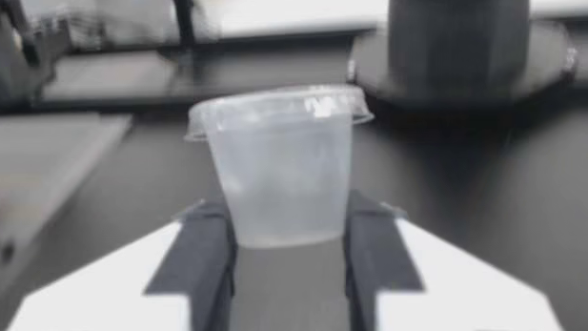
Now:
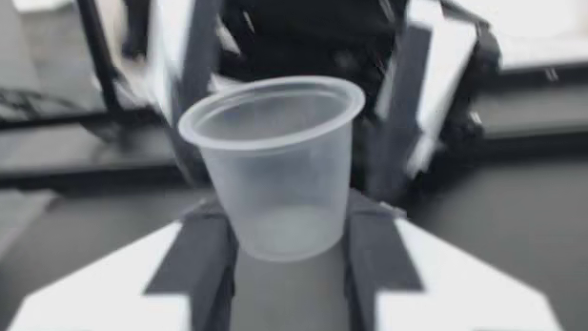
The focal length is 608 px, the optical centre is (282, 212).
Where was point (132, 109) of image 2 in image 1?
[206, 42]
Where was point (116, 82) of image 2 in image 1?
[192, 13]
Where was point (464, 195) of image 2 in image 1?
[552, 142]
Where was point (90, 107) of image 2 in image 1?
[164, 36]
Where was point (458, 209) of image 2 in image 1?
[545, 156]
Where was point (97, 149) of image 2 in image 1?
[172, 77]
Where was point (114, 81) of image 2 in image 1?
[191, 11]
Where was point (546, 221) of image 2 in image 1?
out of view
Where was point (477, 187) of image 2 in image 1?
[566, 135]
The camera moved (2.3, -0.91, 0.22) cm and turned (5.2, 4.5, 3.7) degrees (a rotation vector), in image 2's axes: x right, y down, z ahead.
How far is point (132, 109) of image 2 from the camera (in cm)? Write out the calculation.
Match in image 1: (206, 42)
Lens distortion: small
Without the rotation = (206, 42) rotated by (-5.2, -4.5, -3.7) degrees = (150, 105)
Parallax in x = 150 - 132 = 18 px
Pixels from centre = 150 - 282 = -132 px
Depth = (focal length * move right - pixels from centre * move ahead) / parallax = (608 * 2.3 - (-132) * 0.22) / 18 = (1398.4 - (-29.04)) / 18 = 1427.44 / 18 = 79.3 cm
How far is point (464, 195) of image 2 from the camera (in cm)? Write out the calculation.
Match in image 1: (552, 142)
Lens distortion: small
Without the rotation = (552, 142) rotated by (-5.2, -4.5, -3.7) degrees = (492, 184)
Parallax in x = 492 - 464 = 28 px
Pixels from centre = 492 - 282 = 210 px
Depth = (focal length * move right - pixels from centre * move ahead) / parallax = (608 * 2.3 - 210 * 0.22) / 28 = (1398.4 - 46.2) / 28 = 1352.2 / 28 = 48.3 cm
